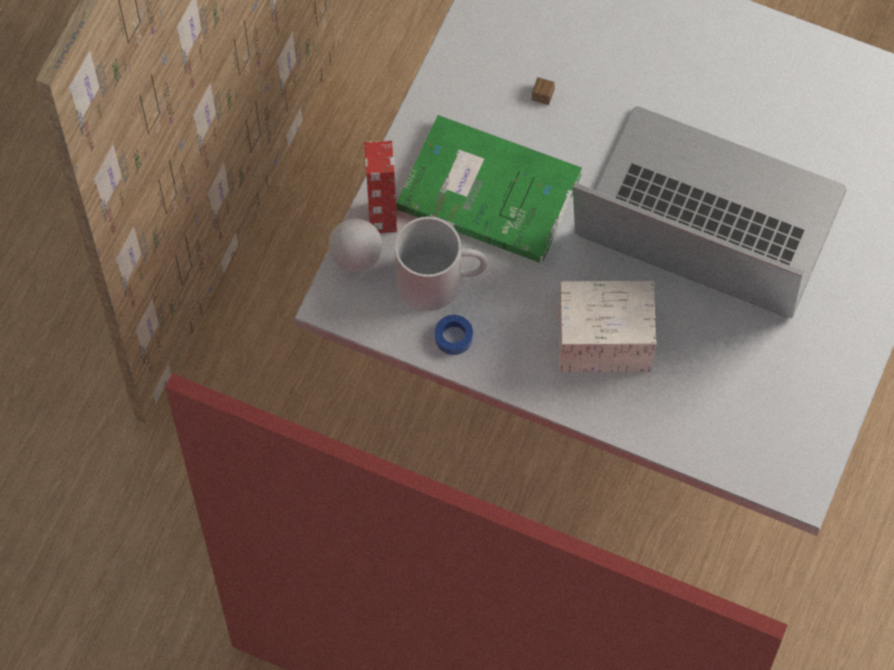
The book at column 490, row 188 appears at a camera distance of 3.8 m.
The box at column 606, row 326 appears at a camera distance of 3.6 m.
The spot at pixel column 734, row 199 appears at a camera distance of 3.8 m.
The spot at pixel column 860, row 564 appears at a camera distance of 4.3 m.
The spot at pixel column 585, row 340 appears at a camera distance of 3.6 m.
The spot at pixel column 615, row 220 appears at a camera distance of 3.6 m.
